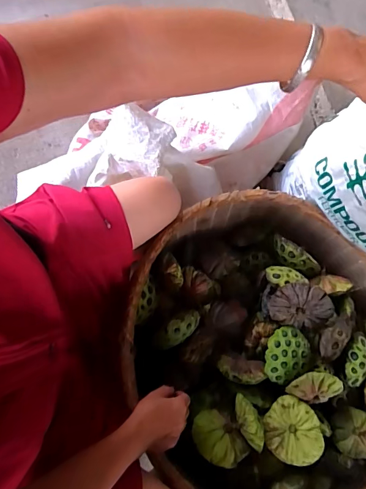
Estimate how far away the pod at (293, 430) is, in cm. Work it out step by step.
Edges: (293, 396), (293, 466)
Physical size ≈ 12.5 cm
Apparent size = 466 − 396 = 70 px
Focal length ≈ 370 px
Distance from the camera = focal length × physical size ÷ apparent size = 370 × 12.5 ÷ 70 = 66.1 cm
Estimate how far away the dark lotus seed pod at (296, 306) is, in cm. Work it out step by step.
Edges: (266, 306), (334, 306)
Physical size ≈ 13.0 cm
Apparent size = 334 − 266 = 68 px
Distance from the camera = focal length × physical size ÷ apparent size = 370 × 13.0 ÷ 68 = 70.7 cm
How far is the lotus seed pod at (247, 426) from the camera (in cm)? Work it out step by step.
Edges: (236, 394), (261, 451)
Physical size ≈ 11.6 cm
Apparent size = √((261 − 236)² + (451 − 394)²) = 62 px
Distance from the camera = focal length × physical size ÷ apparent size = 370 × 11.6 ÷ 62 = 69.2 cm
